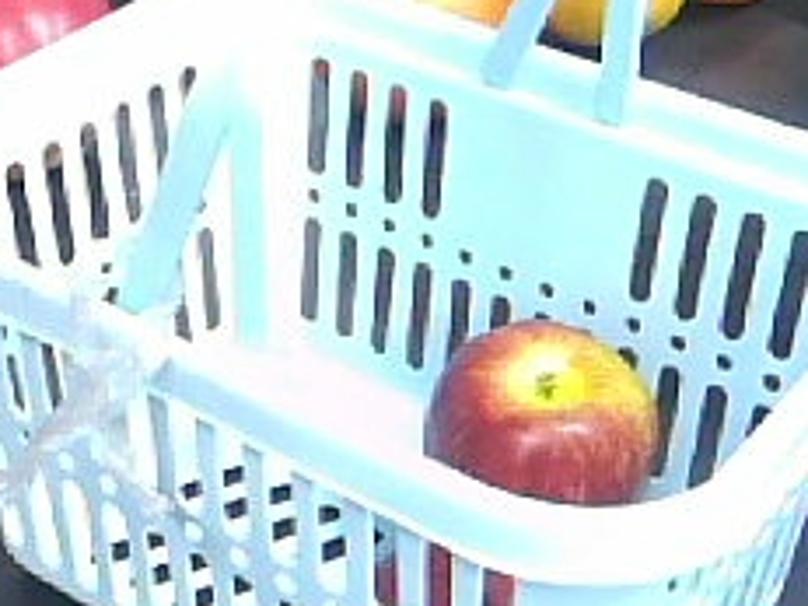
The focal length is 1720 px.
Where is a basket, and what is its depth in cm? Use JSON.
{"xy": [141, 331], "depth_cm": 42.4}
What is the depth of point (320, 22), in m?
0.590
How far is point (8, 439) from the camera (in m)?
0.508
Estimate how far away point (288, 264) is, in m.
0.641
